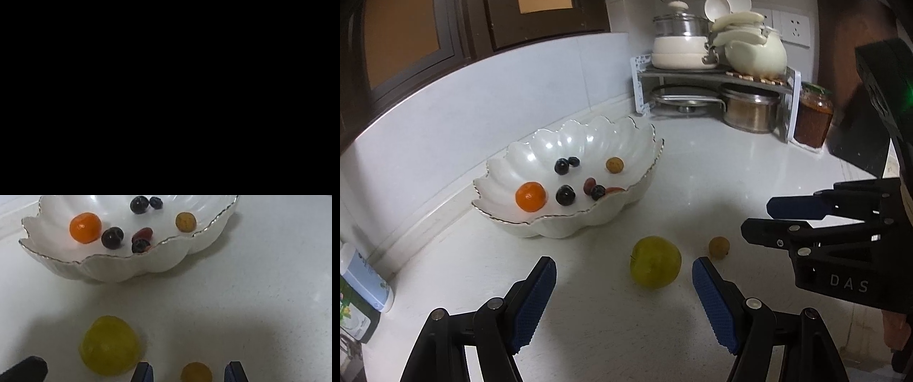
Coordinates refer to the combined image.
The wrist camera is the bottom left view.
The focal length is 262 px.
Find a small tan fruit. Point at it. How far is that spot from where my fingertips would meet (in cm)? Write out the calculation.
Where the fingertips would meet: at (190, 370), depth ~ 12.9 cm
Small tan fruit: at (197, 376), depth ~ 18.1 cm
Forward = object depth - fingertip depth = 18.1 - 12.9 = 5.2 cm
Right of the fingertips ~ 0.5 cm
Down from the fingertips ~ 1.9 cm
Straight-line distance = sqrt(forward**2 + right**2 + down**2) = sqrt(5.2**2 + 0.5**2 + 1.9**2) = 5.6 cm
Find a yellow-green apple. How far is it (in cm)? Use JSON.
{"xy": [109, 345], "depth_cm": 17.8}
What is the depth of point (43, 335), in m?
0.24
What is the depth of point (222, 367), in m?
0.20
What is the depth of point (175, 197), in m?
0.37
